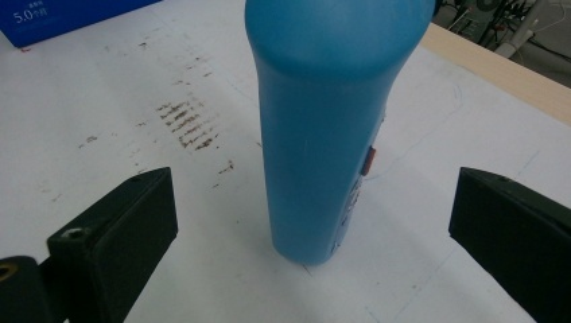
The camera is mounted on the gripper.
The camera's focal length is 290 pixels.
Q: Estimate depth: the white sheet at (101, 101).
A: 29 centimetres
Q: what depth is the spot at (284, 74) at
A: 7 centimetres
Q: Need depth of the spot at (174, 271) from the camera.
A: 19 centimetres
